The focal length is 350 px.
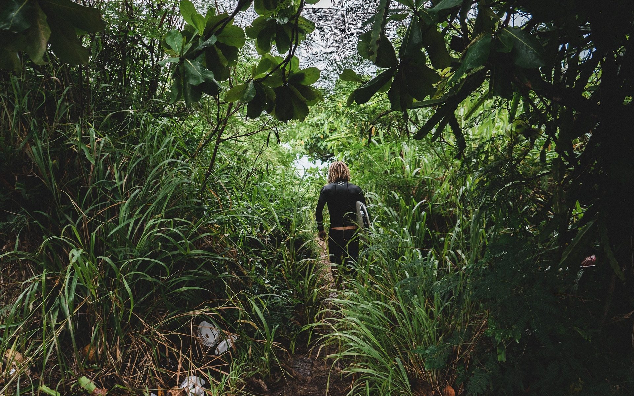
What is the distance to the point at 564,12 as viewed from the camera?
79 centimetres

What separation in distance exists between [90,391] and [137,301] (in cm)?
50

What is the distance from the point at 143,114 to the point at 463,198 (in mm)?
2774

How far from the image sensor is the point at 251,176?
351cm

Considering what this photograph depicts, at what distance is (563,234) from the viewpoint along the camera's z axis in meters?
1.30

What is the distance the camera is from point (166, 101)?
311 cm

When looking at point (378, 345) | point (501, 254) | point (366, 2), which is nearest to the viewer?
point (366, 2)

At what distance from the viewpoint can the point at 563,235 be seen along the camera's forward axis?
52.0 inches

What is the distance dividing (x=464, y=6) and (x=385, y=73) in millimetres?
250

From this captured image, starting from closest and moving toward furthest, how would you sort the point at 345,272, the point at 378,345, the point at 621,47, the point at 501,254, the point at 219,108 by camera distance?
the point at 621,47
the point at 501,254
the point at 378,345
the point at 219,108
the point at 345,272

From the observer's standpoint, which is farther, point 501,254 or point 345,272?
point 345,272

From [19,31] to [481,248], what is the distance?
8.83ft

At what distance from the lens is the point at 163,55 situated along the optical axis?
314cm

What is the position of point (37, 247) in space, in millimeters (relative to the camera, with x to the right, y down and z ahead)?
(-1855, 325, 2312)

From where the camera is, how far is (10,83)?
100.0 inches

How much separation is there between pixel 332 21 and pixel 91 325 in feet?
6.90

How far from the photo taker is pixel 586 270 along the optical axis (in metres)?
1.62

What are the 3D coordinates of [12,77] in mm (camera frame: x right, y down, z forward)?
(-2115, -835, 2416)

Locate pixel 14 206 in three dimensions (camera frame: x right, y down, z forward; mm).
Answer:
(-2022, 56, 2328)

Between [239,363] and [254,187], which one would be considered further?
[254,187]

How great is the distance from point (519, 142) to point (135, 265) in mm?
2420

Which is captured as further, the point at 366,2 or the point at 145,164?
the point at 145,164

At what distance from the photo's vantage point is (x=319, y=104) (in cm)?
505
